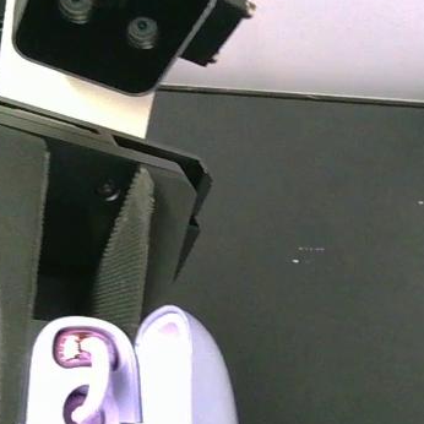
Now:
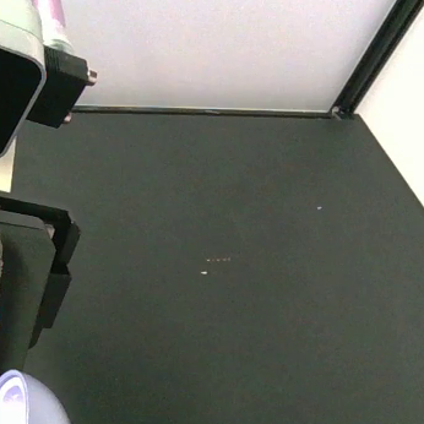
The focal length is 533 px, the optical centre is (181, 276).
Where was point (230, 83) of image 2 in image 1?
[333, 69]
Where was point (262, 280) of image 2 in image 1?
[356, 273]
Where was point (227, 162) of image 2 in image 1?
[325, 149]
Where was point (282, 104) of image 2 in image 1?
[386, 93]
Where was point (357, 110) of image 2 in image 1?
out of view
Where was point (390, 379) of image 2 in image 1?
out of view
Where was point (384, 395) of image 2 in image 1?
out of view
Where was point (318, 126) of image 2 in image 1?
out of view
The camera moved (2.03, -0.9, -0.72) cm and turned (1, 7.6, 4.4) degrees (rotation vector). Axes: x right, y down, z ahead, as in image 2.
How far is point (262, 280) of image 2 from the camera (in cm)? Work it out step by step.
Same point in image 1: (356, 273)
Lens distortion: small
With the camera's turn undone = (356, 273) rotated by (-1, -7.6, -4.4) degrees = (280, 272)
Parallax in x = 280 - 262 = 18 px
Pixels from centre = 280 - 181 = 99 px
Depth = (focal length * move right - pixels from centre * move ahead) / parallax = (533 * 2.03 - 99 * (-0.72)) / 18 = (1081.99 - (-71.28)) / 18 = 1153.27 / 18 = 64.1 cm
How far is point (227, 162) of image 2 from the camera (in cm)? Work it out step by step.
Same point in image 1: (325, 149)
Lens distortion: small
With the camera's turn undone = (325, 149) rotated by (-1, -7.6, -4.4) degrees = (242, 154)
Parallax in x = 242 - 227 = 15 px
Pixels from centre = 242 - 181 = 61 px
Depth = (focal length * move right - pixels from centre * move ahead) / parallax = (533 * 2.03 - 61 * (-0.72)) / 15 = (1081.99 - (-43.92)) / 15 = 1125.91 / 15 = 75.1 cm
